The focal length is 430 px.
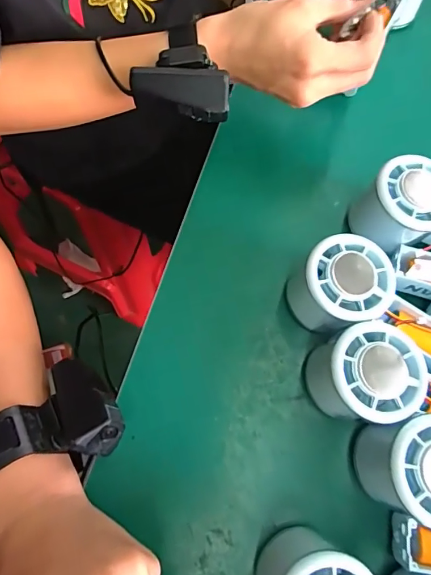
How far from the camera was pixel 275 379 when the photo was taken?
313 millimetres

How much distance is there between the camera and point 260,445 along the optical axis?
0.299 meters

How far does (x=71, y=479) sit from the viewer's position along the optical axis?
0.272 m

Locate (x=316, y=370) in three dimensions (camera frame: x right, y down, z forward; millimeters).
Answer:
(71, 57, 307)

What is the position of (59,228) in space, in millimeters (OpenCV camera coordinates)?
(-411, -161, 1130)

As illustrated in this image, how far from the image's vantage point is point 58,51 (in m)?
0.329

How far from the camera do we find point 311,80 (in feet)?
0.962

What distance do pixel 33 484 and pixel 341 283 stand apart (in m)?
0.218

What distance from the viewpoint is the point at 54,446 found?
0.274 meters

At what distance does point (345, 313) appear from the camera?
0.877 ft

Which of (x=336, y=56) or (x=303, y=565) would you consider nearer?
(x=303, y=565)

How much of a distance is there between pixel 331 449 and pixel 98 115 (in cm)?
31.7

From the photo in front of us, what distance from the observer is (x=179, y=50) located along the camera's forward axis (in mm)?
292

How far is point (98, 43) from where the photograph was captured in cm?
32.5

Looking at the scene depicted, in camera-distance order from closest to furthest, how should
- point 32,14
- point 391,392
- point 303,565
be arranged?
point 303,565, point 391,392, point 32,14

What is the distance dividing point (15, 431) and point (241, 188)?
25.8cm

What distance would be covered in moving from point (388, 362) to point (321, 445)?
0.274ft

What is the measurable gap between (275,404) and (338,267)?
0.350ft

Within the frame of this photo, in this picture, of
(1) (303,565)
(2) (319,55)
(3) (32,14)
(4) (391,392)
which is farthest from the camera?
(3) (32,14)

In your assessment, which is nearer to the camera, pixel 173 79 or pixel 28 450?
pixel 28 450

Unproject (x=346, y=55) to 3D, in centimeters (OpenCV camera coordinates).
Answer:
(8.9, -15.7, 28.2)

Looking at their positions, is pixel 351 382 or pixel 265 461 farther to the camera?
pixel 265 461

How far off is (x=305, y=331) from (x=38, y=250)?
0.758 meters
